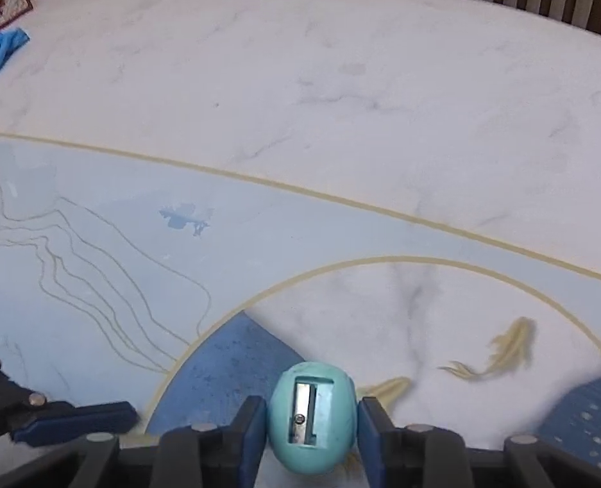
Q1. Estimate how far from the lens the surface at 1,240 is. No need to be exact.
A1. 12 inches

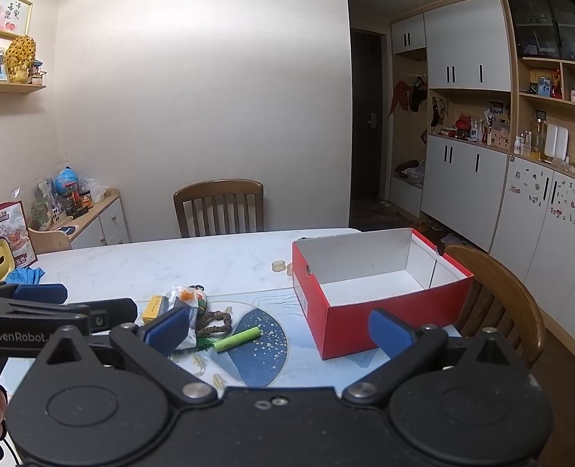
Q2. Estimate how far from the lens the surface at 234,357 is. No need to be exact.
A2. 16 inches

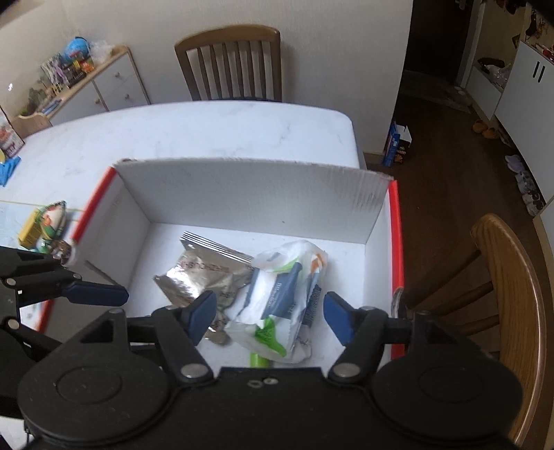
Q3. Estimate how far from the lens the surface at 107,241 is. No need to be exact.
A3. 9 inches

